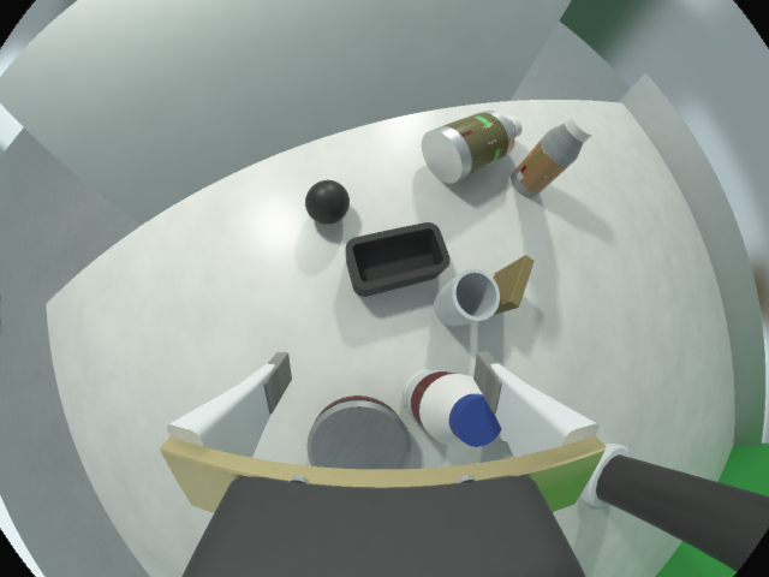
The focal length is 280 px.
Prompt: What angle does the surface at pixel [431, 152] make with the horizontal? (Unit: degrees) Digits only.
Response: 90

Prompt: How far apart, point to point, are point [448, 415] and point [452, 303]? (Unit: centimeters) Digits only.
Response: 9.0

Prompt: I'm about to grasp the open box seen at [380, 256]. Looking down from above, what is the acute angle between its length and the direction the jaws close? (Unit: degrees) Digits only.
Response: 16

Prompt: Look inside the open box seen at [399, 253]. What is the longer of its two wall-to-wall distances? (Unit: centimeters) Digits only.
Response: 7.5

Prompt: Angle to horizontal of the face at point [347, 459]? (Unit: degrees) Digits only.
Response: 0

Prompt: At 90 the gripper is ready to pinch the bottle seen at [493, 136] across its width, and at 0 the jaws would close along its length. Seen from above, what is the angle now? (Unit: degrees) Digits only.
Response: 36

